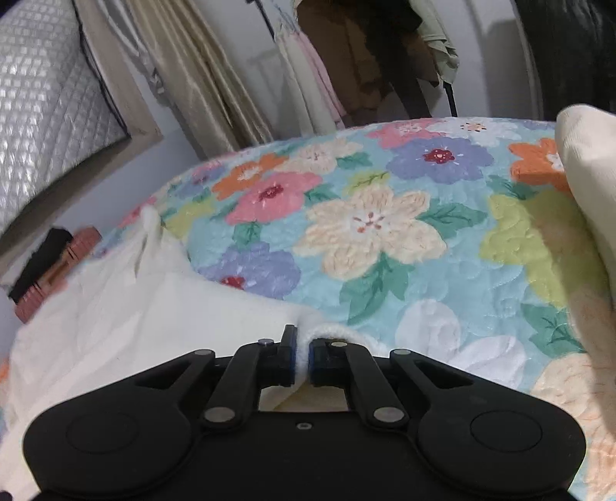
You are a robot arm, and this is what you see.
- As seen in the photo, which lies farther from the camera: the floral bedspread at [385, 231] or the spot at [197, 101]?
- The spot at [197, 101].
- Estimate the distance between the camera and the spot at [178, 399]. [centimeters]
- 6.1cm.
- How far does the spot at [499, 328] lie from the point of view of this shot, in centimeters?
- 15.0cm.
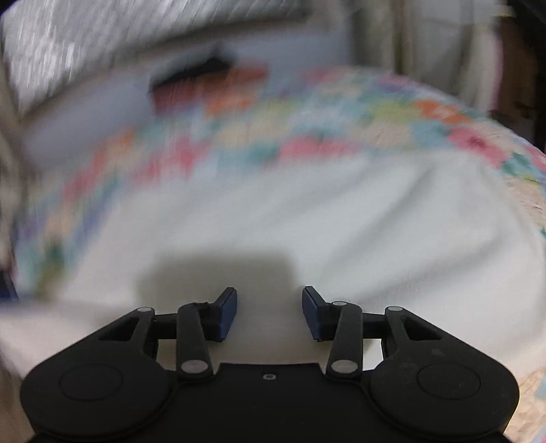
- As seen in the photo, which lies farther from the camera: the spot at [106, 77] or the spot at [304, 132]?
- The spot at [106, 77].
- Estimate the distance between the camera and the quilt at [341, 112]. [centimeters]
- 52.4cm.
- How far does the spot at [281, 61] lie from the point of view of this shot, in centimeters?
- 104.7cm.
